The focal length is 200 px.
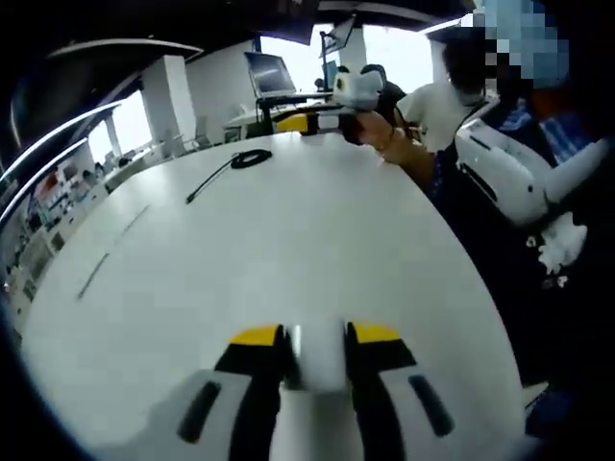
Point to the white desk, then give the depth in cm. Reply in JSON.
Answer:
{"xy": [317, 220], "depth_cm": 24.6}

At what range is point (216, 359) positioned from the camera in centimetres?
12.0

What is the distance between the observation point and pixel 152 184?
1.683 feet

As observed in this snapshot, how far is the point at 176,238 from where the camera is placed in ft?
0.828

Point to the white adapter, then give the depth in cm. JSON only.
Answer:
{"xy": [317, 353], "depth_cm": 8.5}

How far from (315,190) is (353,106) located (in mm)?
166

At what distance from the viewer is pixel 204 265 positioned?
20.3 centimetres

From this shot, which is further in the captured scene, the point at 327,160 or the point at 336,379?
the point at 327,160

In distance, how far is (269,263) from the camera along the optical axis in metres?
0.198

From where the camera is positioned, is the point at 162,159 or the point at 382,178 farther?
the point at 162,159

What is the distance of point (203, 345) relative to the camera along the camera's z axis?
13.0 cm

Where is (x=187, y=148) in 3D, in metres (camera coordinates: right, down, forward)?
(-2.372, -1.572, 3.148)

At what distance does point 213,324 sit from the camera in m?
0.146

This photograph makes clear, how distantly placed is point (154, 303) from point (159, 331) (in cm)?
4.1

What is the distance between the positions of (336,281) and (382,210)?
0.123m

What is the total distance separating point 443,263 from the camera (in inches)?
6.60

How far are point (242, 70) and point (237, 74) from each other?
0.474ft

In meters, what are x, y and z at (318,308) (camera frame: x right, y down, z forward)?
(0.006, 0.063, 0.153)

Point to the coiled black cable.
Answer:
[230,165]

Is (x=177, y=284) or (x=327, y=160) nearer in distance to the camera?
(x=177, y=284)
